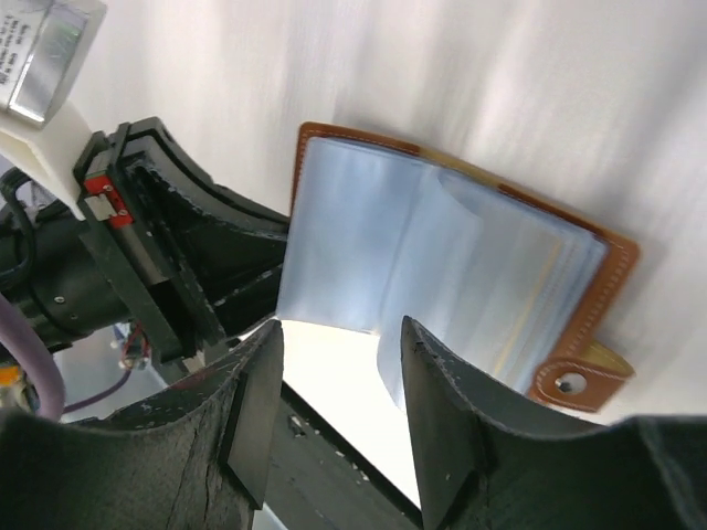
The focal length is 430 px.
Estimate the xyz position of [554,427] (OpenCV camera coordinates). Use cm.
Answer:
(3.0, 2.4, 6.3)

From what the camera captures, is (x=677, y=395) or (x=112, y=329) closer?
(x=677, y=395)

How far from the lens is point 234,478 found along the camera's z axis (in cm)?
8.3

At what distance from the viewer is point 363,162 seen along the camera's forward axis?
0.644ft

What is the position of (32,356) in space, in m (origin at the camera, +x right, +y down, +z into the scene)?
(-0.117, 0.032, 0.156)

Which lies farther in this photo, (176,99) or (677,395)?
(176,99)

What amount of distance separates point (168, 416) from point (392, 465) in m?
0.228

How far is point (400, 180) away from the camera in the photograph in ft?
0.649

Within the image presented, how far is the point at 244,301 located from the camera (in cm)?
20.9

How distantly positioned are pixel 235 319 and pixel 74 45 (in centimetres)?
12.5

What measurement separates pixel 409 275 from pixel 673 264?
10.3 cm

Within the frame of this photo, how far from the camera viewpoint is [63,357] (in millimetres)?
737

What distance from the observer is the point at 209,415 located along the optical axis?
0.071 metres

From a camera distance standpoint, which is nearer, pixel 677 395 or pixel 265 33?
pixel 677 395

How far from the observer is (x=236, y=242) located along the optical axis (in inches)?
7.70

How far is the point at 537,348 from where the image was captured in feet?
0.574

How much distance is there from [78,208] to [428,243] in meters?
0.140

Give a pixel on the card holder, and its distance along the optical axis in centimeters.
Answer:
(442, 266), 19.3 centimeters

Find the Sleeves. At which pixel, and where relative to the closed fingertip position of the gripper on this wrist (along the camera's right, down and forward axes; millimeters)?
(365,254), offset (9, -27, 63)
